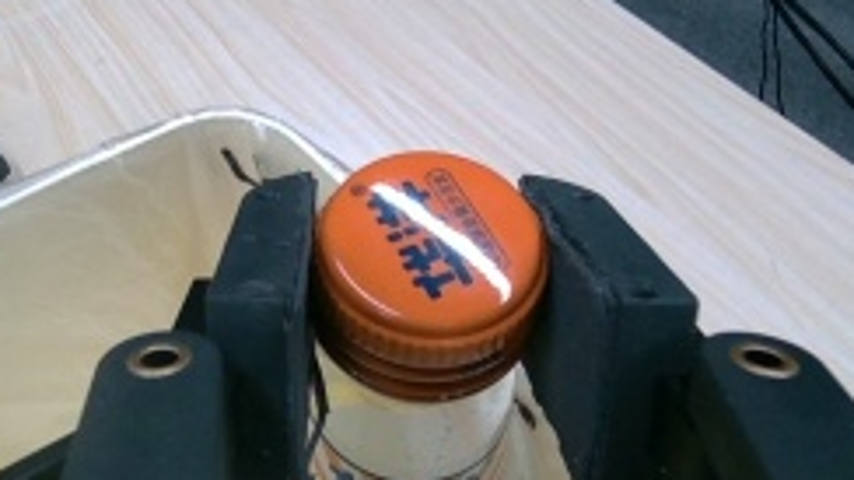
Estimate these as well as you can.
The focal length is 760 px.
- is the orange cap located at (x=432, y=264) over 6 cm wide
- no
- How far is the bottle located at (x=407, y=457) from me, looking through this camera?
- The z-distance from the camera to the bottle located at (x=407, y=457) is 9 cm.
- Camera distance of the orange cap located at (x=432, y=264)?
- Relative to the camera, the orange cap located at (x=432, y=264) sits at a depth of 9 cm.
